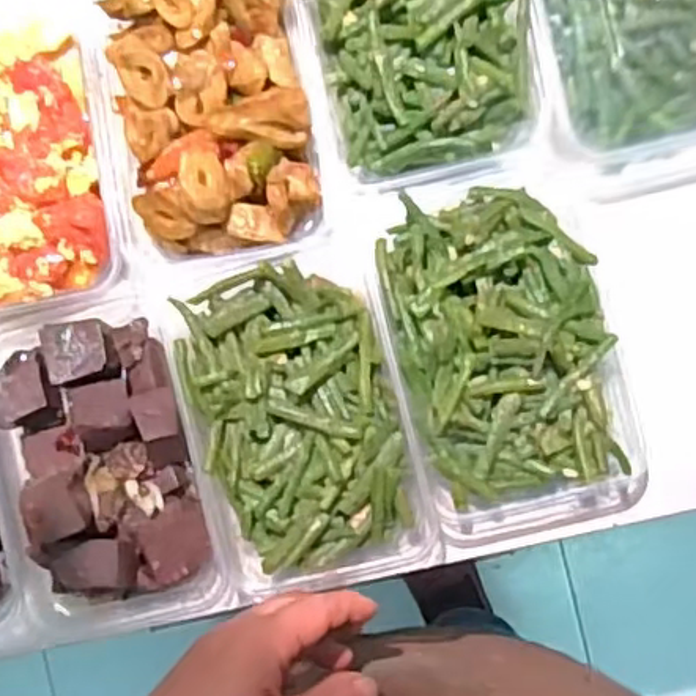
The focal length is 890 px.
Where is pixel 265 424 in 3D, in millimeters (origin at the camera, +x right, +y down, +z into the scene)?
(-42, 39, 450)

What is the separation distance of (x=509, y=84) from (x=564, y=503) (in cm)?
21.6

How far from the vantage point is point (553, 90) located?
462 millimetres

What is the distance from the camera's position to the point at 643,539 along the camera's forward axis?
1262mm

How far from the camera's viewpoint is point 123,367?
1.532ft

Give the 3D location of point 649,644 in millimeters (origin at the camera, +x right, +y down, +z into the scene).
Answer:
(427, 423, 1261)

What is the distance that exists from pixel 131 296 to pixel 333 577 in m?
0.189

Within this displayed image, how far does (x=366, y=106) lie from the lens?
1.538 feet

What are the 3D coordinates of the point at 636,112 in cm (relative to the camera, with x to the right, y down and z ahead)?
(14.2, -11.5, 46.4)

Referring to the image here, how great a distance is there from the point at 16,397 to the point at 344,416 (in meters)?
0.177

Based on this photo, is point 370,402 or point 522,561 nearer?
point 370,402

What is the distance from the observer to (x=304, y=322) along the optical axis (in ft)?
1.501

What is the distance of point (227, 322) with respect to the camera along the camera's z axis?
0.459 meters

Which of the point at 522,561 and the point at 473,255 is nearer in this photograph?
the point at 473,255

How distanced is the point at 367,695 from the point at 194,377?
0.180m

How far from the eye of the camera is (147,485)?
46.2 centimetres

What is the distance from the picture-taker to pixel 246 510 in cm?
45.4

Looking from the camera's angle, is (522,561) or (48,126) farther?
(522,561)

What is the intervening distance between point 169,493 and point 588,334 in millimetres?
228

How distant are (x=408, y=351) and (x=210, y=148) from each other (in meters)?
0.146

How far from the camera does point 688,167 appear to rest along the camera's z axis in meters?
0.486
